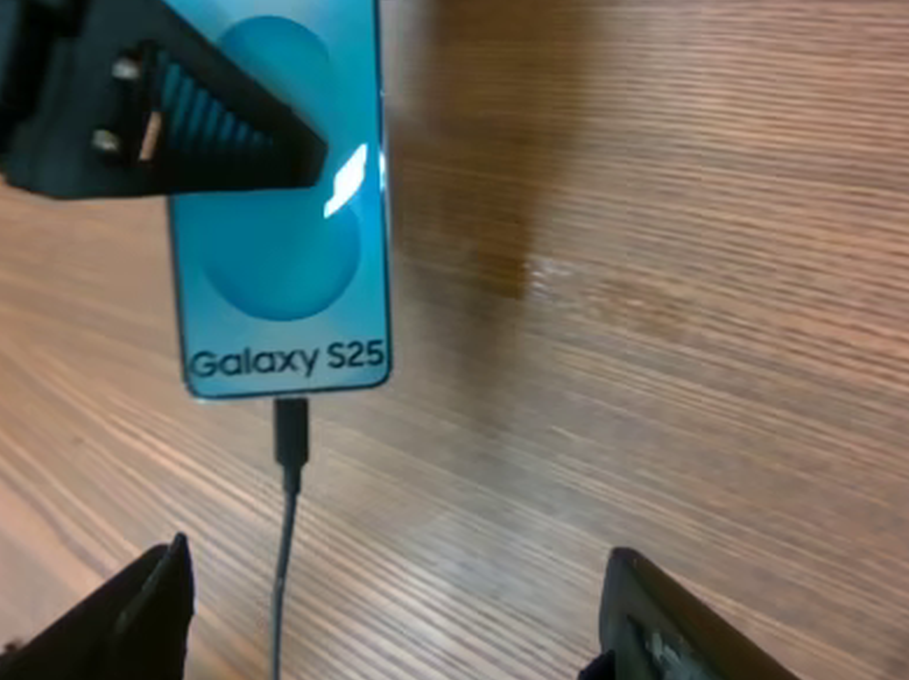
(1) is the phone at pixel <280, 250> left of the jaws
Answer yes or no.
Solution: yes
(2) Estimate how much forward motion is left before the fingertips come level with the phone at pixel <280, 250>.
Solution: 136 mm
